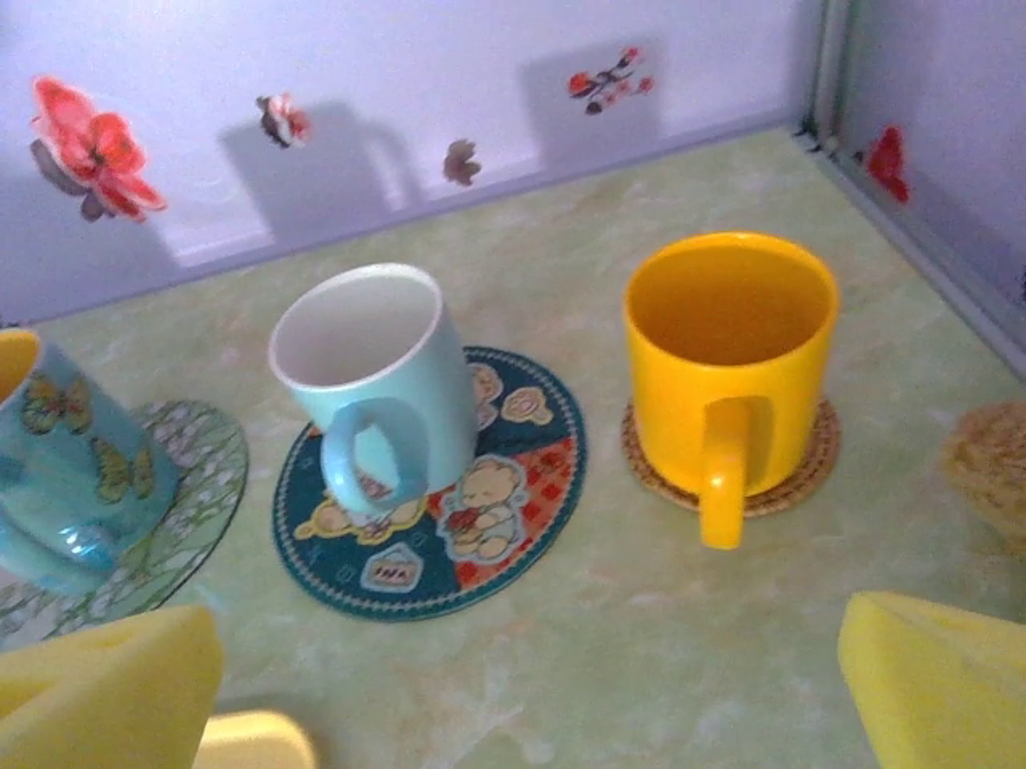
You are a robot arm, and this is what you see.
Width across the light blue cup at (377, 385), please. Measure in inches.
A grasp on the light blue cup at (377, 385) requires a jaw opening of about 2.9 inches.
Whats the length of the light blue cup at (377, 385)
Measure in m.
The true length of the light blue cup at (377, 385), not its pixel size, is 0.118 metres.
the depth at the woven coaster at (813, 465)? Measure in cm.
The woven coaster at (813, 465) is at a depth of 29.8 centimetres.
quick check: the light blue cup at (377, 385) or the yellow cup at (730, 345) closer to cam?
From the camera's viewpoint, the closer of the light blue cup at (377, 385) and the yellow cup at (730, 345) is the light blue cup.
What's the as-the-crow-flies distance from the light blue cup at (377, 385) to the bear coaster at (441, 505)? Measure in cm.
The light blue cup at (377, 385) and the bear coaster at (441, 505) are 10.0 centimetres apart.
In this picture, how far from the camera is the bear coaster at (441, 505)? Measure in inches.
The z-distance from the camera to the bear coaster at (441, 505) is 13.1 inches.
